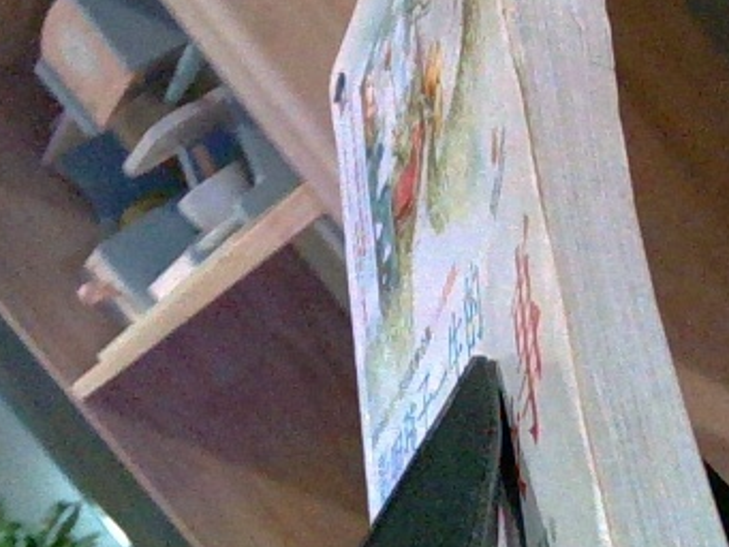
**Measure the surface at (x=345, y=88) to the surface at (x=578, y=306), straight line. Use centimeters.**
Just about 14 cm.

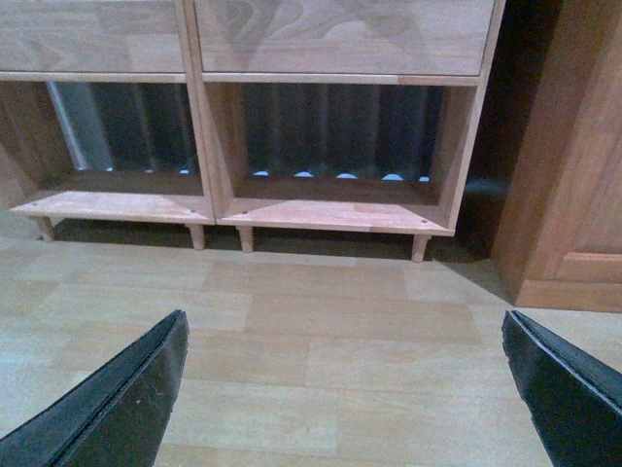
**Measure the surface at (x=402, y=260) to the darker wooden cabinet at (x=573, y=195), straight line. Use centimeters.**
Just about 41 cm.

